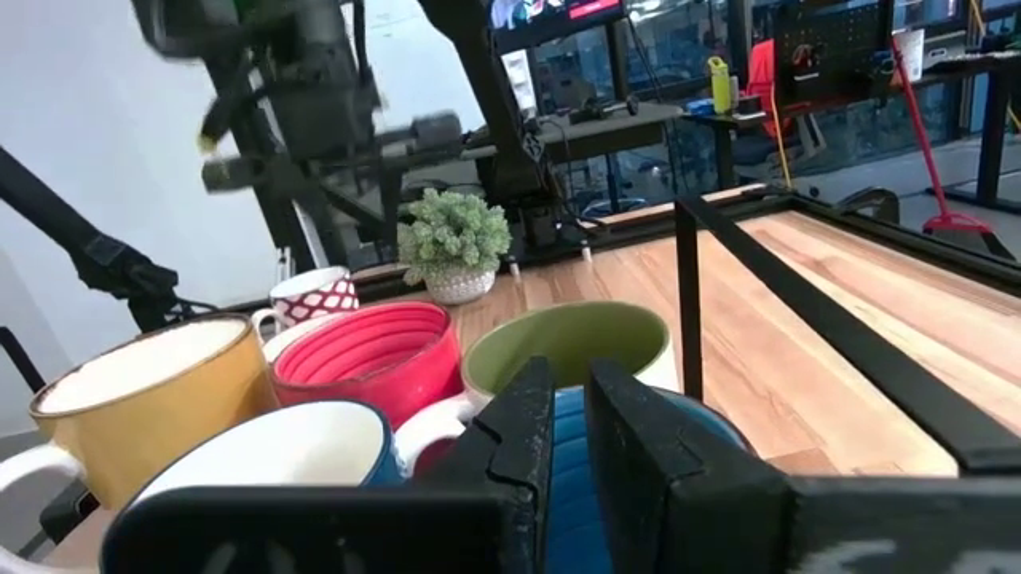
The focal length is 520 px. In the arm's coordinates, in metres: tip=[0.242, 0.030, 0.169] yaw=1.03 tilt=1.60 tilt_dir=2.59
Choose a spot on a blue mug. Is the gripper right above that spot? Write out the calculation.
Blue mug: at (570, 439)
Going straight down, the gripper lands: below the image
Gap right in the image ≈ -0.005 m
Gap up in the image ≈ 0.052 m
Image right, in the arm's axes = (cos(yaw), sin(yaw)) = (cos(1.03), sin(1.03)) = (0.515, 0.857)
Image up, in the arm's axes = (-sin(yaw), cos(yaw)) = (-0.857, 0.515)
Move = gap right × image right + gap up × image up = -0.005 × (0.515, 0.857) + 0.052 × (-0.857, 0.515) = (-0.047, 0.022) m
Target = tip + move = (0.242, 0.030) + (-0.047, 0.022) = (0.195, 0.052) m
Distance to move = √((-0.047)² + 0.022²) = 0.052 m
Lined up (within 0.02 m)? 0.052 ≥ 0.02, so no
